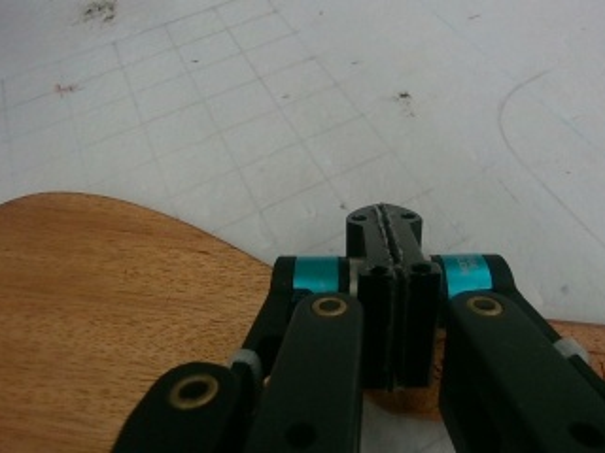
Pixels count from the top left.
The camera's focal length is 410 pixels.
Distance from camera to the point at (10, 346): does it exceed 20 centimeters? no
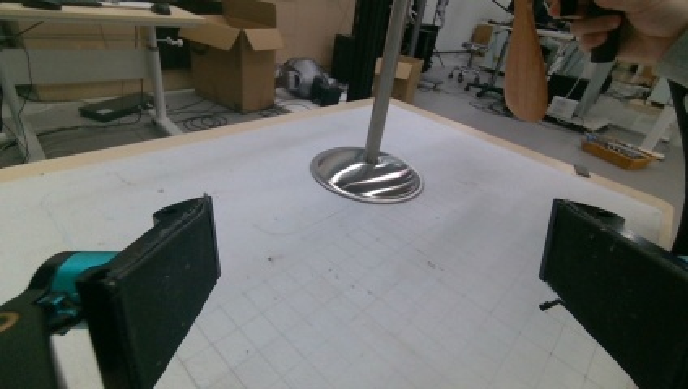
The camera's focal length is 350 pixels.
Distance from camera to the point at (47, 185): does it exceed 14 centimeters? yes
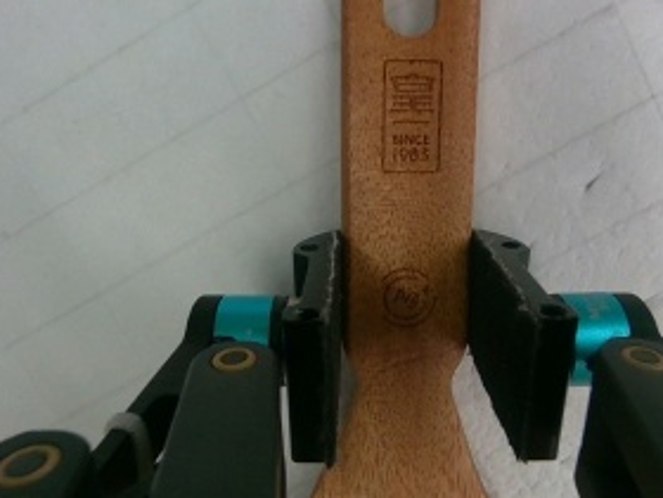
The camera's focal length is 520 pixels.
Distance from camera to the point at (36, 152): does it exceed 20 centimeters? no
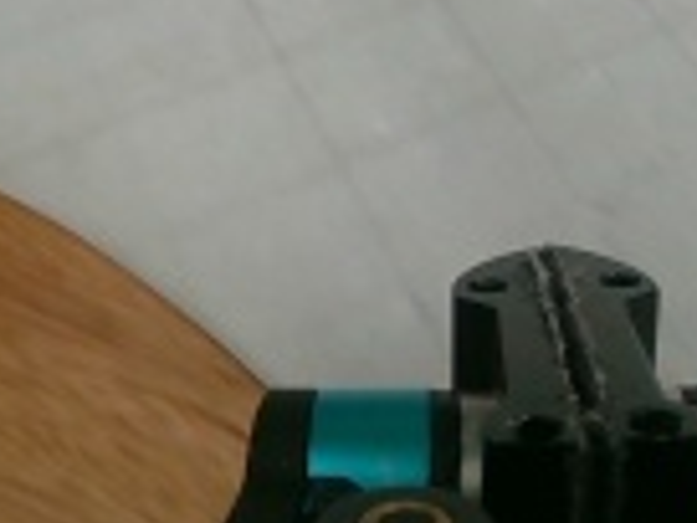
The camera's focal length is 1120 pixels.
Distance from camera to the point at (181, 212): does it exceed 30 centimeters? no
